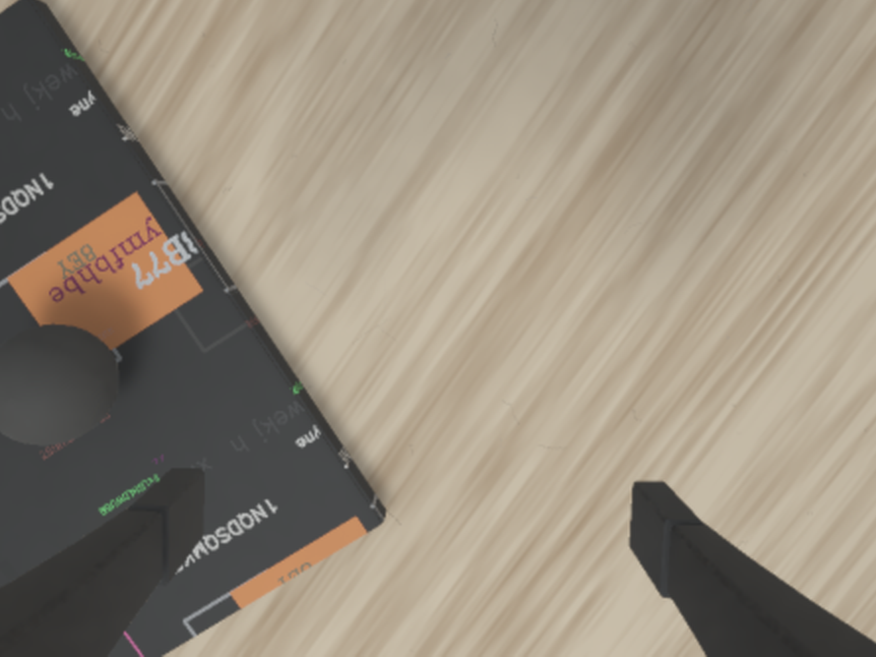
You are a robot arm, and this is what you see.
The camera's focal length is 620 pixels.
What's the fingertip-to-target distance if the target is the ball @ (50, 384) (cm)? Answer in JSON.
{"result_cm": 12.4}
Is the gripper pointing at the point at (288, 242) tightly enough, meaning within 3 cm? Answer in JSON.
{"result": false}
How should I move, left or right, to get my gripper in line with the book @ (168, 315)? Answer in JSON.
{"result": "left"}
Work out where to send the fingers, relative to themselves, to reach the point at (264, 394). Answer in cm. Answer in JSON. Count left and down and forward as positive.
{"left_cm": 5.8, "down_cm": -0.6, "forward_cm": 8.2}
